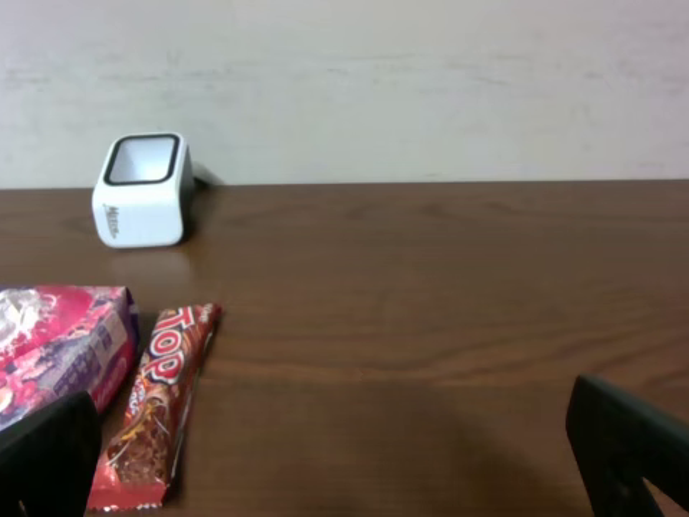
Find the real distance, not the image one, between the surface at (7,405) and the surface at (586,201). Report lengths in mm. approx 570 millimeters
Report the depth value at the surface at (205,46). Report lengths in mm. It's 515 millimeters away.
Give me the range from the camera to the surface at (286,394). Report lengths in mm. Its depth is about 310 millimeters.
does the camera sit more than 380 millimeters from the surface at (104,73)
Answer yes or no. Yes
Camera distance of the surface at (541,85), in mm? It's 530 millimeters away.
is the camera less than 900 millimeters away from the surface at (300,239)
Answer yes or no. Yes
